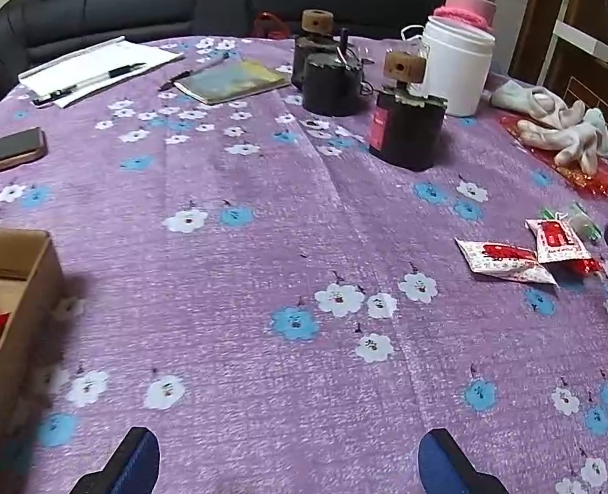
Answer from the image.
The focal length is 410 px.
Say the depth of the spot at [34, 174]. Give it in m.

0.290 m.

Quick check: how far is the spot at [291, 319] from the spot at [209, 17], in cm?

132.3 cm.

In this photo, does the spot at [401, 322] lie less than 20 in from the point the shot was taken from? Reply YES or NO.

YES.

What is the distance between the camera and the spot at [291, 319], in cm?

21.1 cm.

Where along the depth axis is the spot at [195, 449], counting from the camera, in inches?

6.0 in.

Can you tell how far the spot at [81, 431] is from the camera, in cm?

15.0 cm.

